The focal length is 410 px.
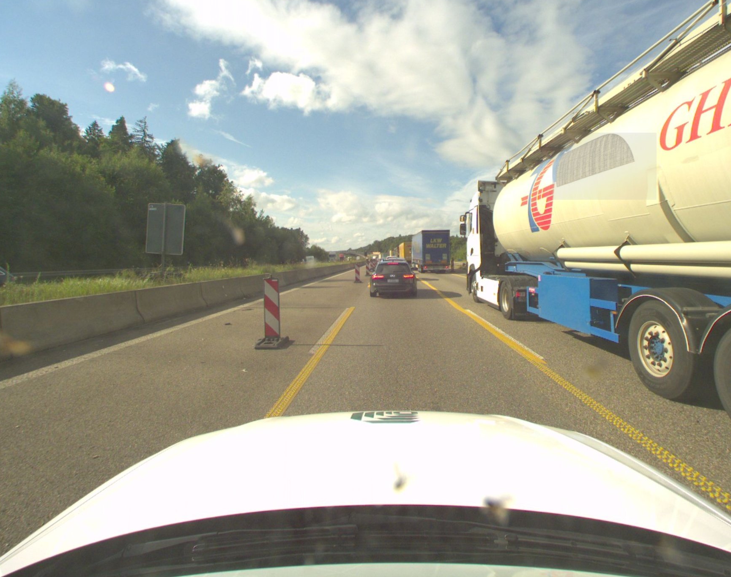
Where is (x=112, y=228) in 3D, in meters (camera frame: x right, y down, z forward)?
(-26.55, -6.36, 43.89)

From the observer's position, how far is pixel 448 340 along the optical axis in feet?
24.5

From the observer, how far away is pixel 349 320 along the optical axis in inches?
398

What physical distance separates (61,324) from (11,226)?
30734 millimetres

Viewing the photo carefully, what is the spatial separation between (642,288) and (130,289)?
35.6 ft

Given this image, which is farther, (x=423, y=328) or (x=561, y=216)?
(x=423, y=328)

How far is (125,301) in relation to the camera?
9973mm

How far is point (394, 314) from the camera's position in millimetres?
11170

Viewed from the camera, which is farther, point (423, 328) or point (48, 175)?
point (48, 175)

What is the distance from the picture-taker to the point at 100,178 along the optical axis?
39146 mm

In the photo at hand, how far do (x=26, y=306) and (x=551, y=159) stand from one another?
9642mm

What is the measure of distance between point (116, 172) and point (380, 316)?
1768 inches

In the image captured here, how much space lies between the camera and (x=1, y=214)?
29022mm

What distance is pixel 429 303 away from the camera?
13668 millimetres

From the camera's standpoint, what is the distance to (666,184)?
13.0 ft

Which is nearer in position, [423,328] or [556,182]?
[556,182]

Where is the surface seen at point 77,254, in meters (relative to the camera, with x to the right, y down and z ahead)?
(-24.81, -3.04, 36.23)

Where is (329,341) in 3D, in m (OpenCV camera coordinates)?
(-0.63, 0.95, 7.67)

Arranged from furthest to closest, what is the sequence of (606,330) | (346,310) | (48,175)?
(48,175) → (346,310) → (606,330)

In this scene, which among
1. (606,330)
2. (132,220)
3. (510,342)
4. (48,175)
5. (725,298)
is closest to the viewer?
(725,298)

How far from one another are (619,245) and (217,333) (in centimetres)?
753

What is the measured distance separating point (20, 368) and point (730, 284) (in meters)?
8.87

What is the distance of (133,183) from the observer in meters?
44.8
